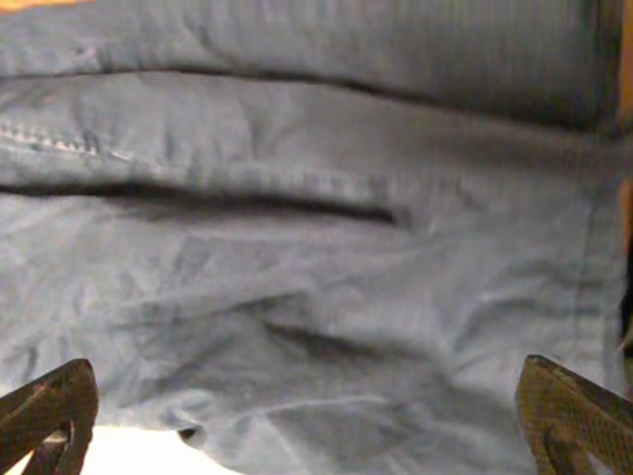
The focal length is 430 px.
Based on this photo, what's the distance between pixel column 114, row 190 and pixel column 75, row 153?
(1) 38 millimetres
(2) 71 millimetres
1
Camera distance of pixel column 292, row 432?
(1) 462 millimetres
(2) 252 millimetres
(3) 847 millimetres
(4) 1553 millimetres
2
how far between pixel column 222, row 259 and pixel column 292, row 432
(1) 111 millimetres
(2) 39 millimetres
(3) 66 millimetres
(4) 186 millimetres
1
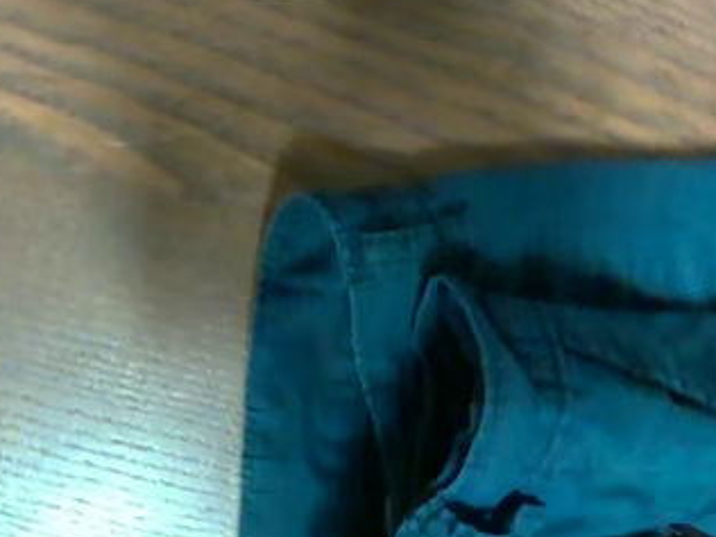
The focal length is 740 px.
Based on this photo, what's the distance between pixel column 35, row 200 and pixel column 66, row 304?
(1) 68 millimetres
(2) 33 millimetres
2
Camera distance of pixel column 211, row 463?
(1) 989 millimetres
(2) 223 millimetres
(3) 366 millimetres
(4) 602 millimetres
2
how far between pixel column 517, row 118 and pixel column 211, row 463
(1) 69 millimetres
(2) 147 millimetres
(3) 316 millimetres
2
